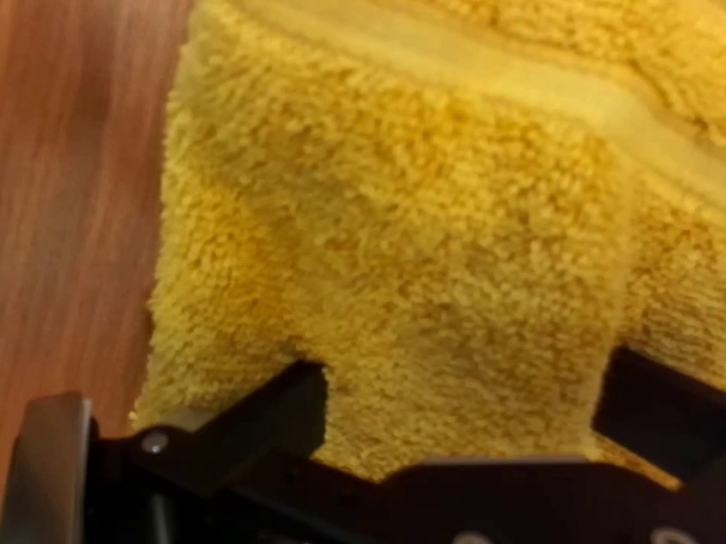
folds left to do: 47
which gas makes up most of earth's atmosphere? nitrogen
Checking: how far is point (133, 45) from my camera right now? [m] about 0.117 metres
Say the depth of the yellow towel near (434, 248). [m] about 0.124 metres
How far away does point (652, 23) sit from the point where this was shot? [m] about 0.117 metres
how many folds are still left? 47 folds
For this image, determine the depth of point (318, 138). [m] about 0.116 metres
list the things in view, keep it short yellow towel, wooden surface, black gripper
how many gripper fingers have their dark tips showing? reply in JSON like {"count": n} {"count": 2}
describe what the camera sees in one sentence A black gripper is positioned over a fuzzy cloth lying on a brown wood-look surface.
